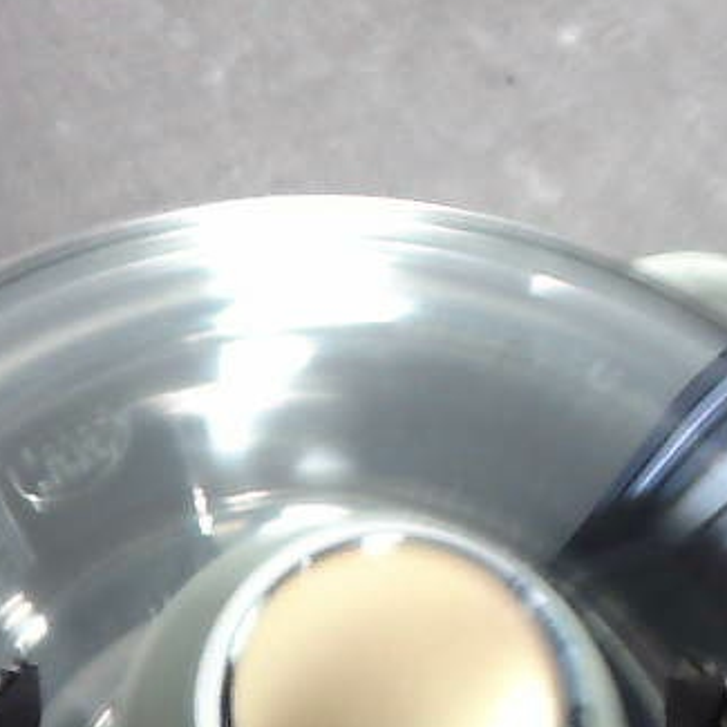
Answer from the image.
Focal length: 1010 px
> How distant is the lid near 166,392 from the gripper fingertips in cm?
roughly 9.8cm
